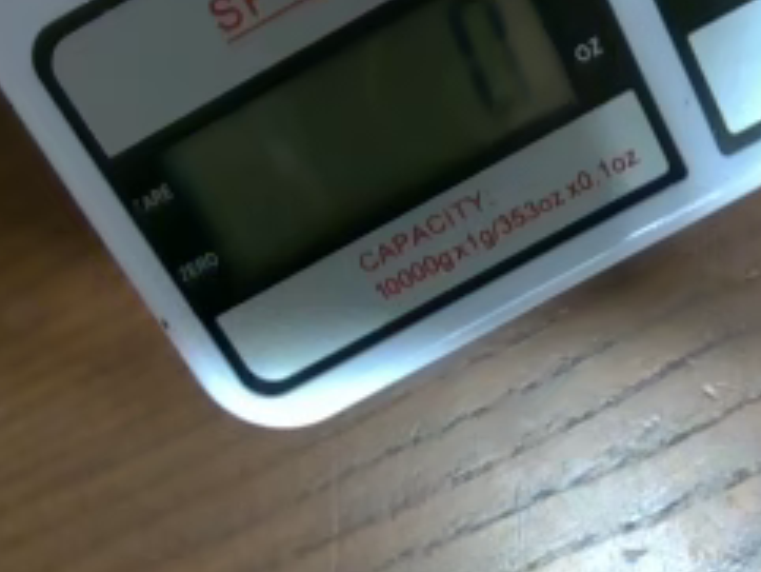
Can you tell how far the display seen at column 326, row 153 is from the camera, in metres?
Close to 0.136m.

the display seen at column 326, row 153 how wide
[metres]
Roughly 0.021m.

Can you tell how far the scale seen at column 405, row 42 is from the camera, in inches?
The depth is 5.2in.

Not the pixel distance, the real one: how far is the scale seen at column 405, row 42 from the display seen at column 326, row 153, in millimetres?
It's about 18mm.

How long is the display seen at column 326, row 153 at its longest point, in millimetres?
Maybe 52mm.

